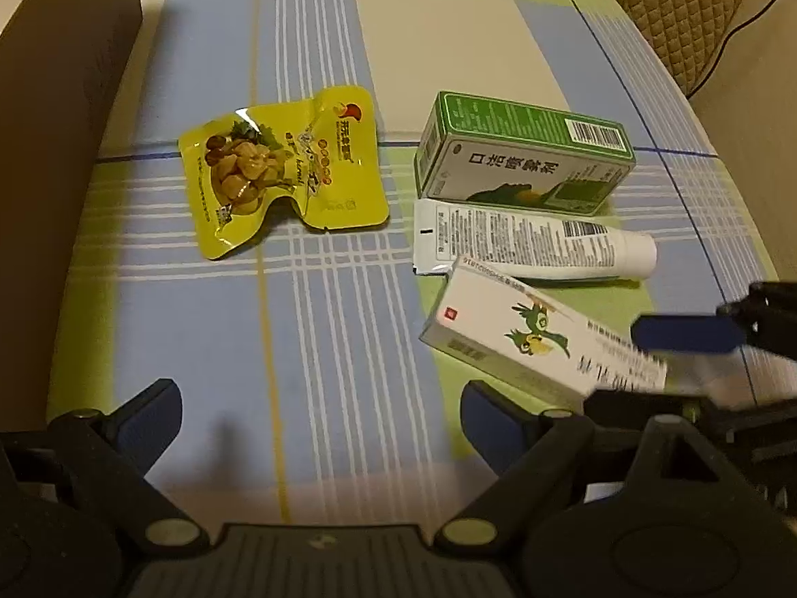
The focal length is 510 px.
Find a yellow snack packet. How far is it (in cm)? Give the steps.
Pixel: (310, 153)
Edges: (187, 190), (377, 150)
Apparent size = sqrt((377 - 187)^2 + (190 - 150)^2) = 194 px
Physical size: about 10.2 cm
Depth = focal length * physical size / apparent size = 510 * 10.2 / 194 = 26.8 cm
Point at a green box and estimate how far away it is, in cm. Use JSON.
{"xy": [484, 150], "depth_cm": 23.5}
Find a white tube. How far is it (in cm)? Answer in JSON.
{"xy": [522, 245], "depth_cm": 25.4}
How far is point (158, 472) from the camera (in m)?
0.19
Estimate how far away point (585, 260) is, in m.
0.24
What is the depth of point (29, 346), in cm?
18.1
